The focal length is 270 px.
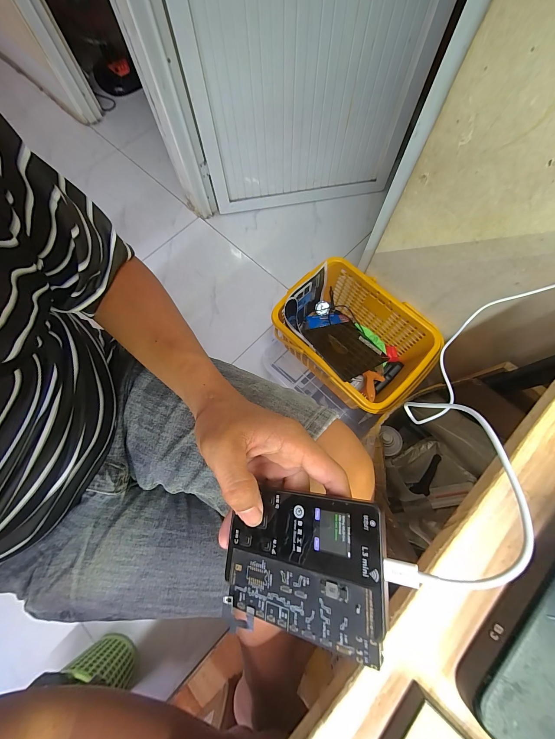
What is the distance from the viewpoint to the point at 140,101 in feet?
4.007

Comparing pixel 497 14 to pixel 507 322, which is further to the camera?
pixel 507 322

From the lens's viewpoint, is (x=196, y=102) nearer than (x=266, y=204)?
Yes

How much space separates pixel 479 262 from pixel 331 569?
511mm

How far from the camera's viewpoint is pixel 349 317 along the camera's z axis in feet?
2.675

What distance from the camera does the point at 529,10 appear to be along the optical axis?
248mm

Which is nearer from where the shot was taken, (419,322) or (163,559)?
(163,559)

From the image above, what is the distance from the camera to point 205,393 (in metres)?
0.227

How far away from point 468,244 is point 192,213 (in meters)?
1.082

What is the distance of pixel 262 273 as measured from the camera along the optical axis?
3.532ft

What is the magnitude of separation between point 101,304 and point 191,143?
92.2cm

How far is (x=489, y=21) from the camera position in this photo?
27.3 centimetres

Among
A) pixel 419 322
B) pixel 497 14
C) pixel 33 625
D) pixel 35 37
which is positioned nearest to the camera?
pixel 497 14

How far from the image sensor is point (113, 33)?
1070 millimetres

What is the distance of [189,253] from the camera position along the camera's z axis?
1.126 metres

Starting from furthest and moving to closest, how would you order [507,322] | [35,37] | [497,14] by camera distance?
[35,37]
[507,322]
[497,14]

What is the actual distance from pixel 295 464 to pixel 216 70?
1.096m

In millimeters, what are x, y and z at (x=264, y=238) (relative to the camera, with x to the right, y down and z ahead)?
(-55, -566, 1171)

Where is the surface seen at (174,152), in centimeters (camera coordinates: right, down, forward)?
(-35.6, -74.6, 93.3)

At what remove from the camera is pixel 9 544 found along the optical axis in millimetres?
262

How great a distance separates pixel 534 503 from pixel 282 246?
1187mm

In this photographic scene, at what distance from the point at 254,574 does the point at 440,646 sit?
133 mm

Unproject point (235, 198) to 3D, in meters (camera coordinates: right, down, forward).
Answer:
(-0.171, -0.698, 1.108)
